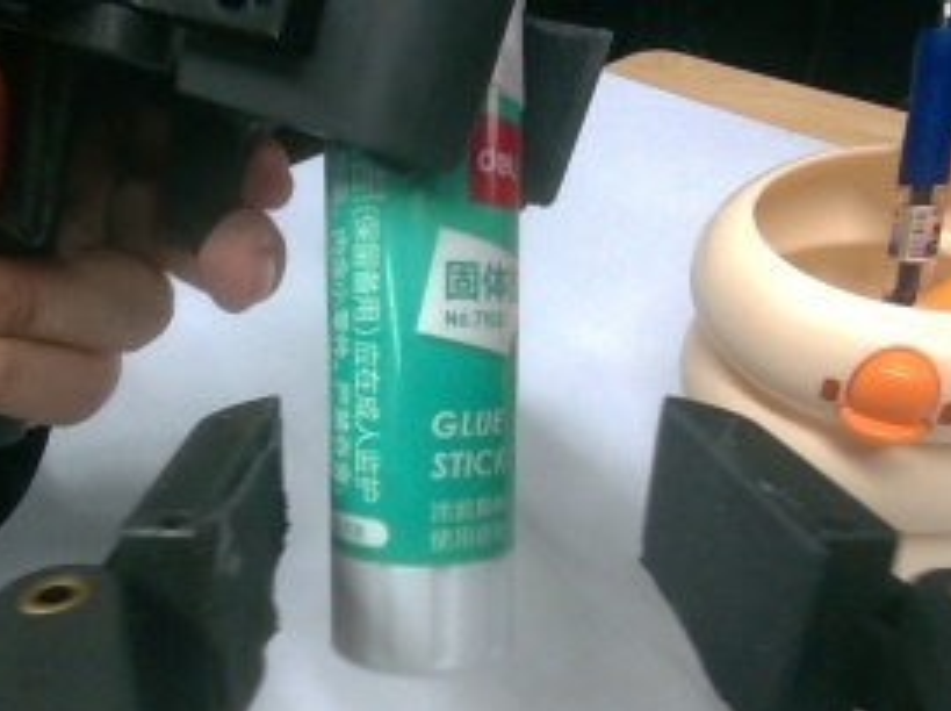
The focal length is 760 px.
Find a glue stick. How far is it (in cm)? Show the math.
Location: (423, 224)
Endpoints: (329, 338), (513, 338)
Apparent size = 513 − 329 = 184 px
Actual size ≈ 2.6 cm
Depth = focal length × actual size / apparent size = 760 × 2.6 / 184 = 10.7 cm
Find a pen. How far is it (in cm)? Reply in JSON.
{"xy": [945, 43], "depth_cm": 18.9}
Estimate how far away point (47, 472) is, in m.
0.32
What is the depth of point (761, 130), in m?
0.43
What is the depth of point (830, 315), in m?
0.17
